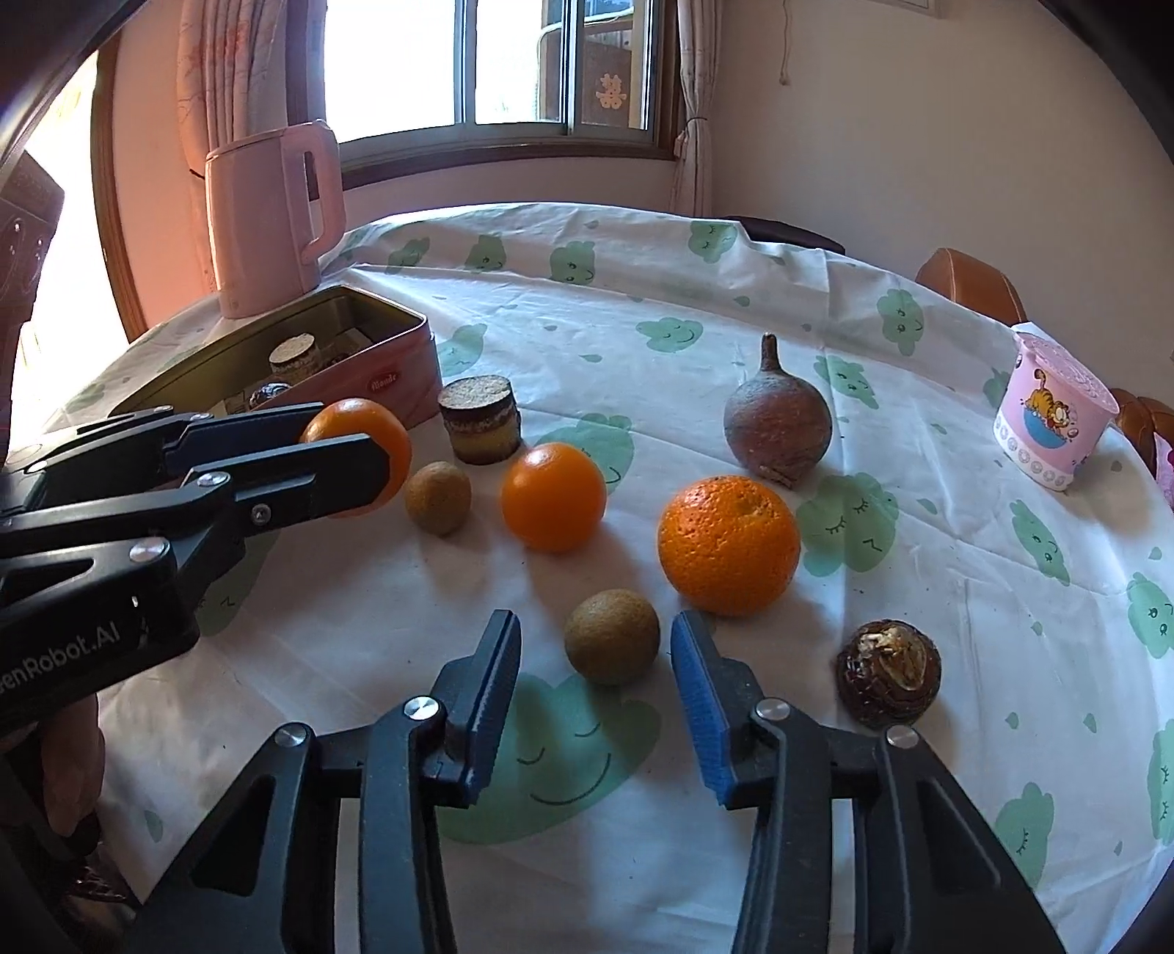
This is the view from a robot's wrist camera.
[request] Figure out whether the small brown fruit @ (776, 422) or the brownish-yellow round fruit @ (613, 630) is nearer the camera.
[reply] the brownish-yellow round fruit
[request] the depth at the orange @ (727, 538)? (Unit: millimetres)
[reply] about 123 millimetres
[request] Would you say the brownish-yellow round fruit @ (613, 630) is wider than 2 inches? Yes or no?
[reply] no
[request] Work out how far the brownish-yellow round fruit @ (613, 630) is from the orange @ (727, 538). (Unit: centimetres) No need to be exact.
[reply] about 4 centimetres
